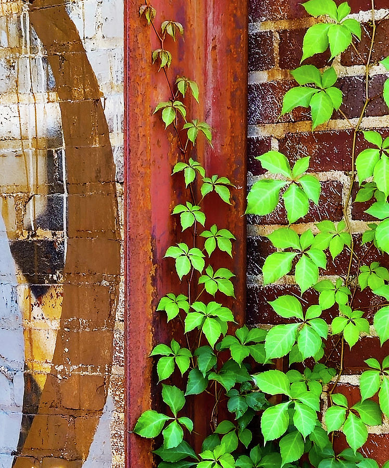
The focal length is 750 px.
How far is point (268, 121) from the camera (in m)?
1.444
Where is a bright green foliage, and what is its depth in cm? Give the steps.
Position in the image: (292, 194)
Endpoints: (249, 193), (319, 182)
Span in pixels = √((319 − 249)² + (193 − 182)²) = 71 px
Real span ≈ 11.6 cm
Distance from the camera = focal length × real span / span in pixels = 750 × 11.6 / 71 = 122.5 cm
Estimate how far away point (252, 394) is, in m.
1.337
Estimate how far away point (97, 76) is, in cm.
139.7
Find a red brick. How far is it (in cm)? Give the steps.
Position in the image: (314, 212)
Endpoints: (248, 223), (341, 198)
Span in pixels = √((341 − 248)² + (223 − 198)²) = 96 px
Real span ≈ 18.1 cm
Distance from the camera = focal length × real span / span in pixels = 750 × 18.1 / 96 = 141.4 cm
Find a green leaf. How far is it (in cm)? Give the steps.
Position in the image: (176, 452)
Endpoints: (154, 453), (194, 451)
Span in pixels = √((194 − 154)² + (453 − 451)²) = 40 px
Real span ≈ 6.8 cm
Distance from the camera = focal length × real span / span in pixels = 750 × 6.8 / 40 = 127.5 cm
